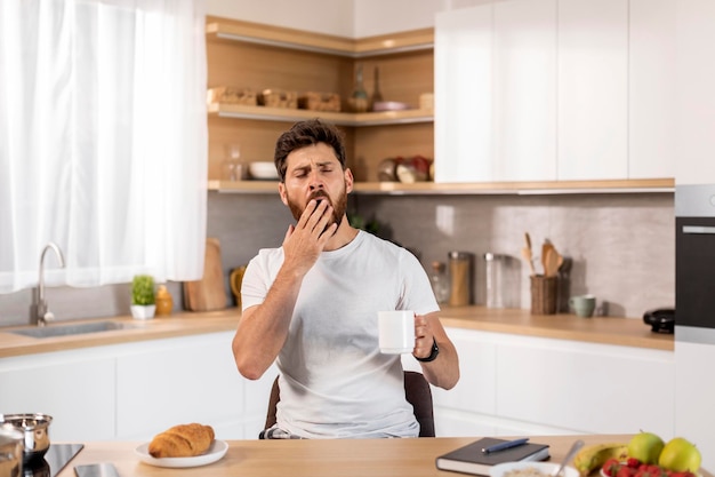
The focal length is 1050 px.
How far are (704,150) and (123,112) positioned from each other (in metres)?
2.44

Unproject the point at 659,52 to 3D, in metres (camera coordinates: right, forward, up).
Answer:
(1.21, 4.21, 0.74)

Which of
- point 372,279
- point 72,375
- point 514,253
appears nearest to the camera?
point 372,279

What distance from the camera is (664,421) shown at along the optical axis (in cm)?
394

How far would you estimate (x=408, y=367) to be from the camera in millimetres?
4695

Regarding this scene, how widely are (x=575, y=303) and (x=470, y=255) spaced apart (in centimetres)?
76

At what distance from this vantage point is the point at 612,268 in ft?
15.8

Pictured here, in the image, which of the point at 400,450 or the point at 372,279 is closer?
the point at 400,450

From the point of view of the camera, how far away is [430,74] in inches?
214

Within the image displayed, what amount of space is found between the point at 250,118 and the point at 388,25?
885 millimetres

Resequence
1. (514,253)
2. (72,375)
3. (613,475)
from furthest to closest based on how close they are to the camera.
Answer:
(514,253), (72,375), (613,475)

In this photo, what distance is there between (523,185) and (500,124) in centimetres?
31

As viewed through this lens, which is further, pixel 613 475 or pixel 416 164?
pixel 416 164

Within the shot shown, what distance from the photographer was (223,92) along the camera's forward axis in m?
4.90

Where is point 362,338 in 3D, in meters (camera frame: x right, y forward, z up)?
(0.01, 2.85, -0.27)

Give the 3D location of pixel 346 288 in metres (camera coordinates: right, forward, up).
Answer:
(-0.03, 2.91, -0.14)

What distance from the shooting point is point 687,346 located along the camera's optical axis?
12.7 feet

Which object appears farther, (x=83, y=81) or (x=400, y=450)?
(x=83, y=81)

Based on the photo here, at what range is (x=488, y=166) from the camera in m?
4.81

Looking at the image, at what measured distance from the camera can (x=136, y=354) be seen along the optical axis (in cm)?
417

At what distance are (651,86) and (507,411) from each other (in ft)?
4.81

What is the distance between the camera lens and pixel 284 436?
108 inches

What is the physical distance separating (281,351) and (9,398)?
138 centimetres
